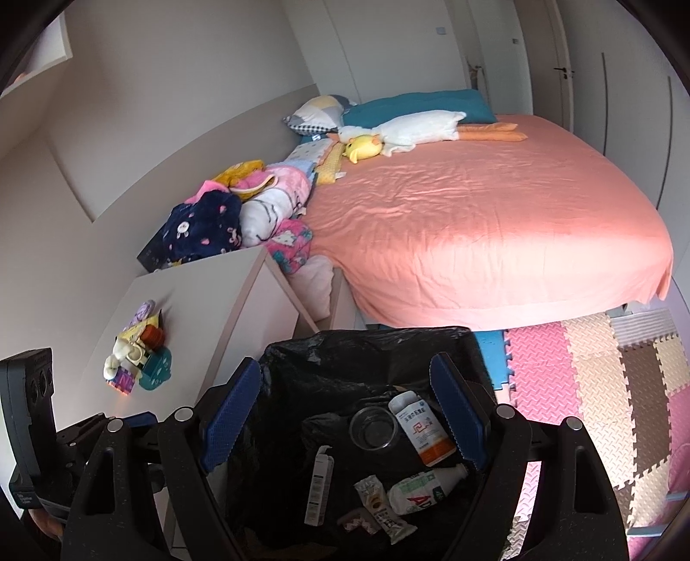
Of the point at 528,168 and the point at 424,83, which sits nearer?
the point at 528,168

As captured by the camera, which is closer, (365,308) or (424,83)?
(365,308)

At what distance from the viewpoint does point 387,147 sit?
4.180 feet

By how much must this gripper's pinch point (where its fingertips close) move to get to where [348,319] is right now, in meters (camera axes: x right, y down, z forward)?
(0.010, 0.058, 0.729)

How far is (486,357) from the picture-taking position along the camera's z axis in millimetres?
906

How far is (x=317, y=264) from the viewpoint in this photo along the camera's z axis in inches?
31.24

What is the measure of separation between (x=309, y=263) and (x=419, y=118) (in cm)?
108.3

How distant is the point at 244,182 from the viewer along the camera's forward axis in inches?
32.24

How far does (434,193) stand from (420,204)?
90 mm

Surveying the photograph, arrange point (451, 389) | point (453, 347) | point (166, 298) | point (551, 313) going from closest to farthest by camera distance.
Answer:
point (451, 389) → point (453, 347) → point (166, 298) → point (551, 313)

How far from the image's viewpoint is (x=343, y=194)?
1084 millimetres

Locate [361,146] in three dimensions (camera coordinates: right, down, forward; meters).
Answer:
(0.084, -0.760, 1.259)

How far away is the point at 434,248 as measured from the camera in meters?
0.760

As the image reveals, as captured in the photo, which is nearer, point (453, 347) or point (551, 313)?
point (453, 347)

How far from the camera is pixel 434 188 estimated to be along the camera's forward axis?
3.068 ft

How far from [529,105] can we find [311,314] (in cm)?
413.1

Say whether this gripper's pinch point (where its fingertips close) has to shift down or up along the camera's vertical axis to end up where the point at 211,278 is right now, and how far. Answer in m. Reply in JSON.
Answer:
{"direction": "up", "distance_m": 0.057}

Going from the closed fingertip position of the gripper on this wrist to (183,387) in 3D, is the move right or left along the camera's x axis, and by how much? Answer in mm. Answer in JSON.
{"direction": "left", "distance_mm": 214}

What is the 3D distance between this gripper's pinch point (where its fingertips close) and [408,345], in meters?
0.232

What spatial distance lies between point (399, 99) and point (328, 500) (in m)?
2.058

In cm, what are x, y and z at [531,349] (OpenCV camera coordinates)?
(74.3, 23.5, 84.6)

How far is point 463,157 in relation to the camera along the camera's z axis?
3.451ft

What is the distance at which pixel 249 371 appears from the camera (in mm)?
100

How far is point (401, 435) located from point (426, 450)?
0.059 m

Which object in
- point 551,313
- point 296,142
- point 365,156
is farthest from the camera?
point 296,142

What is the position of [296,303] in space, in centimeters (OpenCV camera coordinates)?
(-10.1, 2.6, 54.2)

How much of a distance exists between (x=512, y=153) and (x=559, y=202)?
0.454 metres
